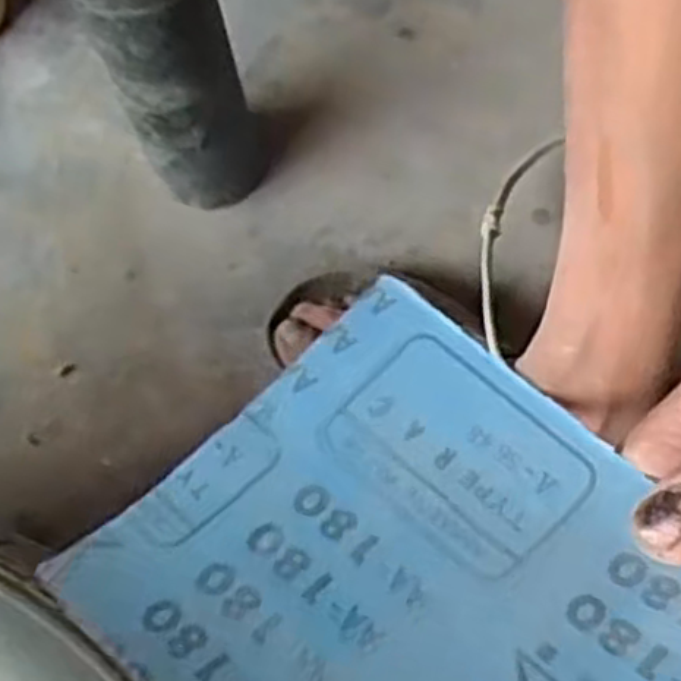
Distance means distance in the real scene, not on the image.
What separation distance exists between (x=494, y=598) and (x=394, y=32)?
576 millimetres

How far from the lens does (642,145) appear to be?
418 millimetres

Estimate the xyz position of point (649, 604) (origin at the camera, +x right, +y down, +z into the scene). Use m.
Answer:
(0.068, 0.058, 0.217)

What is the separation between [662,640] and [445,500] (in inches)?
2.42

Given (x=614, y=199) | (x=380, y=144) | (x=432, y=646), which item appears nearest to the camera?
(x=432, y=646)

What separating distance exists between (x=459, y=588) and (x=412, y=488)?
2.9cm

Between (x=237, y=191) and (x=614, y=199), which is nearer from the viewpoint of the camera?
(x=614, y=199)

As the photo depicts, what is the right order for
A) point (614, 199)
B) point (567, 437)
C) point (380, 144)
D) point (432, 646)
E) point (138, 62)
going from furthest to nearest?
point (380, 144), point (138, 62), point (614, 199), point (567, 437), point (432, 646)

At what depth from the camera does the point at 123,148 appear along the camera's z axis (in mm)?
709

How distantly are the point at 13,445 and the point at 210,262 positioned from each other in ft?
0.53

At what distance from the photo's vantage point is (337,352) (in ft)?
0.89

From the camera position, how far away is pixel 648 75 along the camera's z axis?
15.63 inches

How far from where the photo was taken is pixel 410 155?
69.7cm

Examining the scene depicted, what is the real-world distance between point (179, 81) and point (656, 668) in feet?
1.48

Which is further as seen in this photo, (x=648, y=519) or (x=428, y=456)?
(x=428, y=456)

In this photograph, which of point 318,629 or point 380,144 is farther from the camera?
point 380,144

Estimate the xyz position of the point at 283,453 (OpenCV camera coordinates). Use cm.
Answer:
(-1.4, 2.9, 25.9)

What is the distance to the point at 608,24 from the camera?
404mm

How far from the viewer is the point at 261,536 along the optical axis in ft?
0.81

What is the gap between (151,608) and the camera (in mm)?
234

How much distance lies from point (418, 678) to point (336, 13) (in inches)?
23.95

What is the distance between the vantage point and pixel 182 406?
0.65m

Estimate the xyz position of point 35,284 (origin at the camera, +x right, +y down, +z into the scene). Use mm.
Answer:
(-186, -32, 674)
